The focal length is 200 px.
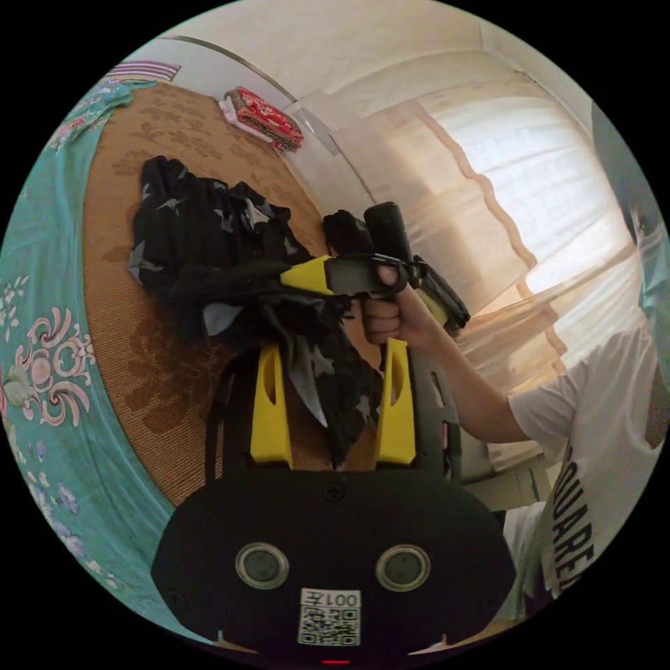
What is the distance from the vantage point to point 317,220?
2.769 feet

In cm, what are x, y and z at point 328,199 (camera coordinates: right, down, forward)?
(-5.7, -88.8, 104.1)

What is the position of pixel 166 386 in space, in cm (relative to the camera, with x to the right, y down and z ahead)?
(-19.9, 5.2, 17.3)

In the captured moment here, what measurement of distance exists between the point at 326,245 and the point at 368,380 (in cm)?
60.8

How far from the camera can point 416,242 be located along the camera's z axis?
0.964 meters

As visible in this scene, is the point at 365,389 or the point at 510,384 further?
the point at 510,384

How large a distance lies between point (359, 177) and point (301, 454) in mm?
1357

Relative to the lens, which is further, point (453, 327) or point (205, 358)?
point (453, 327)

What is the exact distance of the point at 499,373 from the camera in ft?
3.235

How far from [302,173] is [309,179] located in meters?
0.085

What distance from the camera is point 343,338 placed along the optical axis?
0.522m

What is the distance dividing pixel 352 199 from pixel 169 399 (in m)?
1.268

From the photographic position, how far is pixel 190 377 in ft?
0.666

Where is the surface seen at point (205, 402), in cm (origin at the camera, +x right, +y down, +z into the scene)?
(-16.5, 7.6, 20.7)

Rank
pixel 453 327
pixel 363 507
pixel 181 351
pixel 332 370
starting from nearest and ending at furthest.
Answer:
pixel 363 507 < pixel 181 351 < pixel 332 370 < pixel 453 327

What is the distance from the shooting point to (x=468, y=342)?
1.040 metres

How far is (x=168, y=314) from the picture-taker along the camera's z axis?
0.207m

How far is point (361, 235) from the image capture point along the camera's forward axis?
0.817 metres

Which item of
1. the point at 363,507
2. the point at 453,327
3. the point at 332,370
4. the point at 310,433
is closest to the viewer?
the point at 363,507

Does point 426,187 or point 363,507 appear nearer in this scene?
point 363,507

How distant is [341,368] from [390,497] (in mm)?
419

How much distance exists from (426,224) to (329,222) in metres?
0.550

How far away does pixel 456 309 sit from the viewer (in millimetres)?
720
